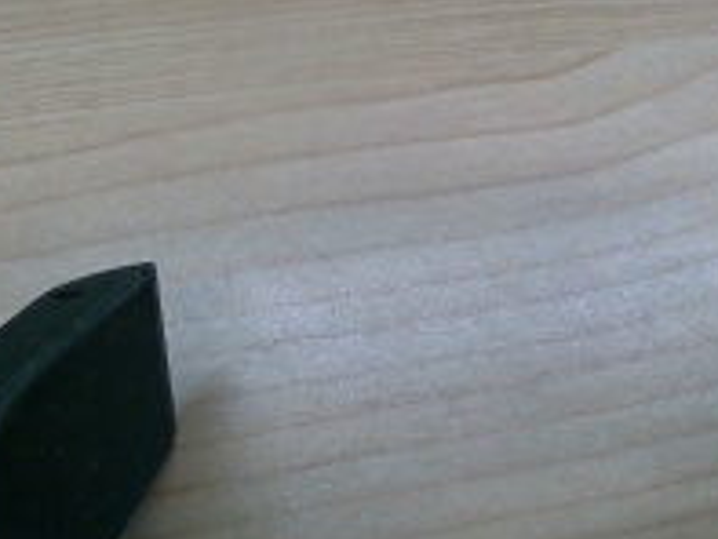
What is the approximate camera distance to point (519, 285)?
0.105 metres

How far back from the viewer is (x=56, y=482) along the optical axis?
69mm

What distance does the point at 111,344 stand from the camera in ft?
0.253

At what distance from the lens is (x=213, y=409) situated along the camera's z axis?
101 millimetres

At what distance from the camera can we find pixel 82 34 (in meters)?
0.131

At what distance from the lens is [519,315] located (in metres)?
0.103

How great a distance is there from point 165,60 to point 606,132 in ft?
0.229

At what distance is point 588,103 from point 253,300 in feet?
0.191

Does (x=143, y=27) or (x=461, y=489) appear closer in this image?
(x=461, y=489)

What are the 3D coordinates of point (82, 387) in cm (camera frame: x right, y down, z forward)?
(-2.4, 1.0, 7.2)

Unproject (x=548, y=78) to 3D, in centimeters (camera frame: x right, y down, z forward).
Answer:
(3.0, -3.0, 12.1)

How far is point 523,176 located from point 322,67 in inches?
1.44

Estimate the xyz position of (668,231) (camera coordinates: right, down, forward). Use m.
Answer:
(0.043, -0.005, 0.107)

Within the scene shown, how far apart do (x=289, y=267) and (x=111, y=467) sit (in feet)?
0.131

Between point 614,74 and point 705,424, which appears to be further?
point 614,74

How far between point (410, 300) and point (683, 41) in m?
0.063

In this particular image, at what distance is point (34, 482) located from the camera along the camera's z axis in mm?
66

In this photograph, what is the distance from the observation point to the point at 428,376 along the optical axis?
0.330 ft

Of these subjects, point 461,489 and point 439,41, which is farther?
point 439,41

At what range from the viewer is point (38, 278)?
0.111 meters
